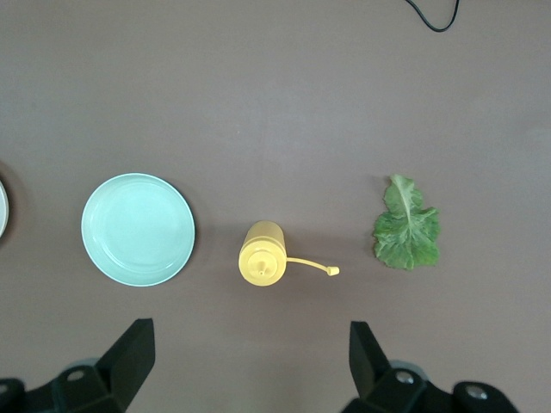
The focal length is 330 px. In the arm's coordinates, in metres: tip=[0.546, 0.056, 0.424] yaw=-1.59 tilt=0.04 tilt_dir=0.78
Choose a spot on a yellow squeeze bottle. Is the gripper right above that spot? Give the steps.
Yellow squeeze bottle: pixel (263, 255)
Going straight down, the gripper lands at: (277, 221)
Error right in the picture ~ -0.014 m
Error up in the picture ~ -0.023 m
Picture right, in the arm's axes = (cos(yaw), sin(yaw)) = (cos(-1.59), sin(-1.59)) = (-0.019, -1.000)
Picture up, in the arm's axes = (-sin(yaw), cos(yaw)) = (1.000, -0.019)
Move = error right * picture right + error up * picture up = -0.014 * (-0.019, -1.000) + (-0.023) * (1.000, -0.019) = (-0.023, 0.014) m
Goal = tip + move = (0.546, 0.056) + (-0.023, 0.014) = (0.523, 0.070) m
Length of the move = sqrt((-0.023)**2 + 0.014**2) = 0.027 m
Lined up (within 0.02 m)? 0.027 >= 0.02, so no
